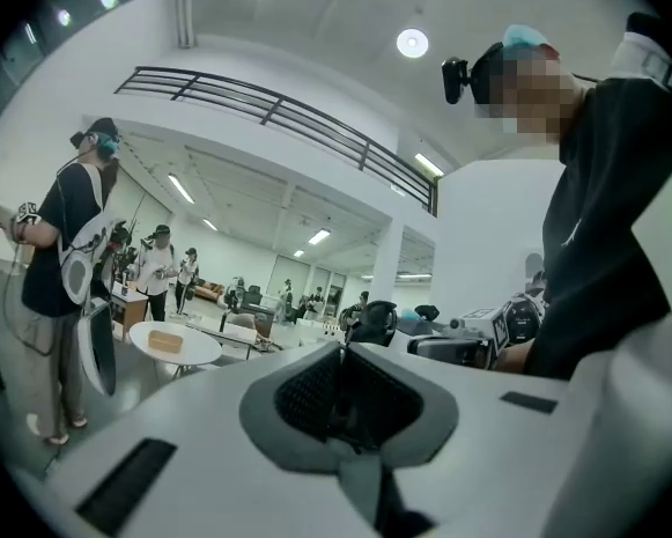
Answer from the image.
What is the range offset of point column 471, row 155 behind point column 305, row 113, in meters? ~1.27 meters.
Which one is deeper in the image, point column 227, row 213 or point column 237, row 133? Point column 227, row 213.
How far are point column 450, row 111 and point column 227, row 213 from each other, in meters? ~6.36 meters.
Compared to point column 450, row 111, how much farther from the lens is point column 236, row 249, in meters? ~2.88 meters.
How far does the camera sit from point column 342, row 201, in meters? ~2.24 meters.
